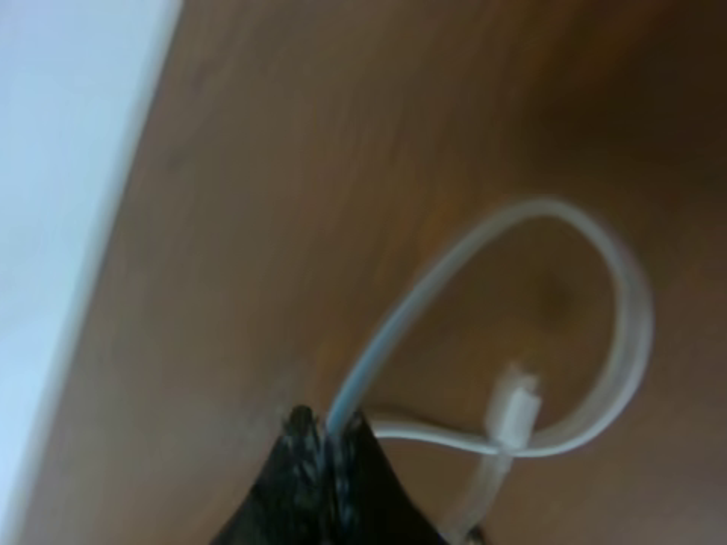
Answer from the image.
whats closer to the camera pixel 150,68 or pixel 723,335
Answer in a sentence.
Comparing pixel 150,68 with pixel 723,335, the nearer to the camera is pixel 723,335.

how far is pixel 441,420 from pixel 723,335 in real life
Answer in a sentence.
Pixel 723,335 and pixel 441,420 are 0.11 m apart.

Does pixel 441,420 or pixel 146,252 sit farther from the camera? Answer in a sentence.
Between pixel 441,420 and pixel 146,252, the object deeper in the scene is pixel 146,252.

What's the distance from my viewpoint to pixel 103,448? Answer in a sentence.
Pixel 103,448 sits 0.49 m from the camera.

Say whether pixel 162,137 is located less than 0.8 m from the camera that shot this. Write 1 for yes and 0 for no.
1

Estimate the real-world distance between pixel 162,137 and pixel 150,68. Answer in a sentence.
The distance separating pixel 162,137 and pixel 150,68 is roughly 0.07 m.

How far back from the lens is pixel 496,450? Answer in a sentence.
The distance from the camera to pixel 496,450 comes out to 0.22 m.

